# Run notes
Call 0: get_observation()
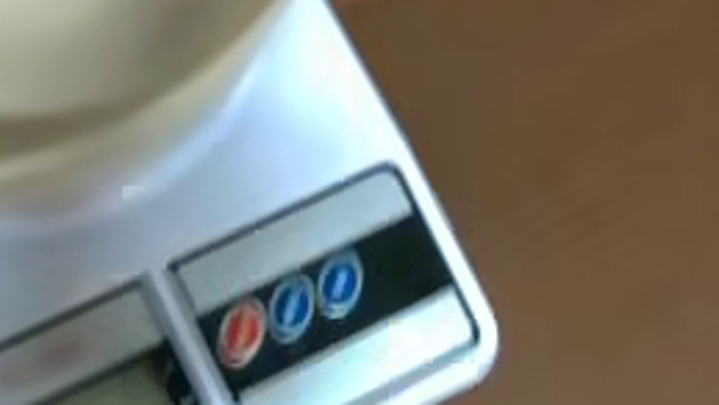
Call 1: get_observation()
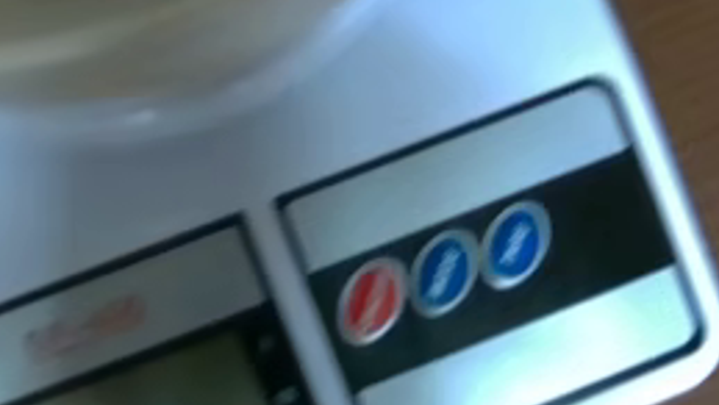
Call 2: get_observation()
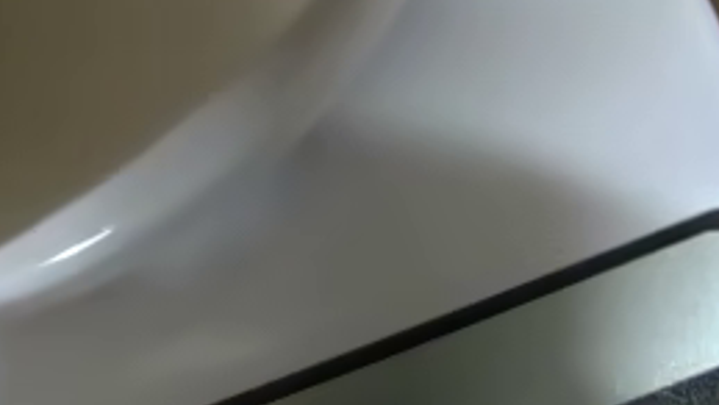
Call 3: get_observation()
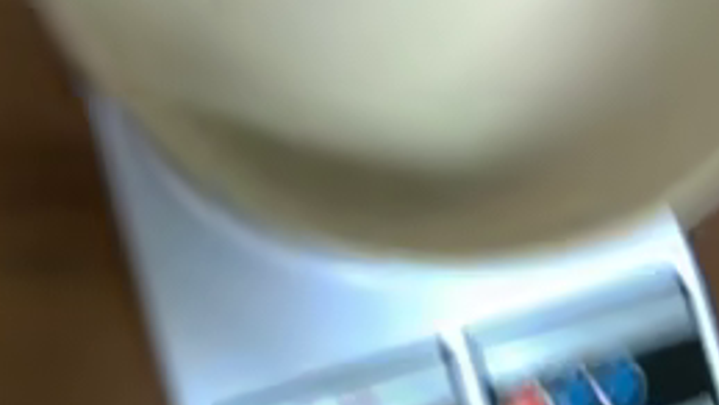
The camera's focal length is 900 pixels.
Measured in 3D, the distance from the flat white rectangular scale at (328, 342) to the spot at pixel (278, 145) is 0.053 meters.
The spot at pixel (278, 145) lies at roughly 0.231 meters from the camera.
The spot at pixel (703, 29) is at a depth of 0.215 meters.
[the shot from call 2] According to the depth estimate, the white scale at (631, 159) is 0.096 meters from the camera.
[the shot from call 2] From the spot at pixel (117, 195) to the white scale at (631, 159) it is 0.054 meters.
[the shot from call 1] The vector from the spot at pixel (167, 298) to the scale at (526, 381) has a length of 0.067 meters.
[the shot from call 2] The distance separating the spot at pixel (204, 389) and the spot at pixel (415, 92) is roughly 0.039 meters.
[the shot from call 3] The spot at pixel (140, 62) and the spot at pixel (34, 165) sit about 0.069 meters from each other.
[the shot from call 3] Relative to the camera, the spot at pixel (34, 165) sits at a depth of 0.254 meters.
